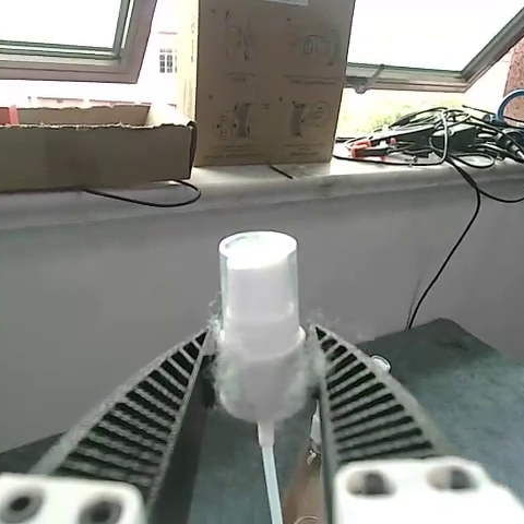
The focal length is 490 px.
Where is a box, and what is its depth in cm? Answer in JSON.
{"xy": [260, 62], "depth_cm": 53.8}
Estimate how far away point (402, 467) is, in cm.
7.8
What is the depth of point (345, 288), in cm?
66.4
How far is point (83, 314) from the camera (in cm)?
48.4
